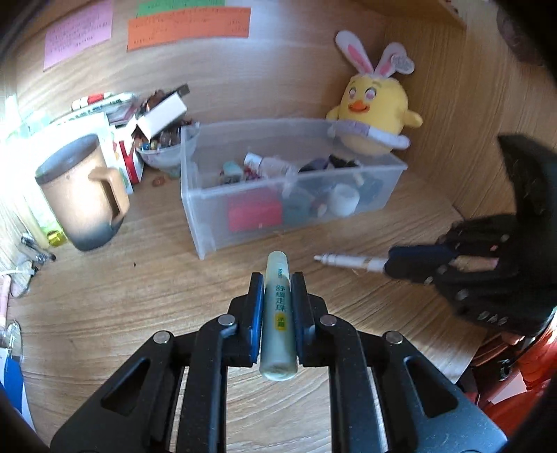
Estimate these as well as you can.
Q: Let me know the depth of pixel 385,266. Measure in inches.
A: 5.9 inches
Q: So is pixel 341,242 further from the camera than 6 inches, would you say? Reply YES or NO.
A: YES
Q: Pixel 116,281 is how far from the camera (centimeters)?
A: 16.2 centimeters
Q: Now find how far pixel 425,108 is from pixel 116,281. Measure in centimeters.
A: 55.9 centimeters
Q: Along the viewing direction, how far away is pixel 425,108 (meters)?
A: 0.307 meters
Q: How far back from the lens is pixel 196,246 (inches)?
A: 7.1 inches
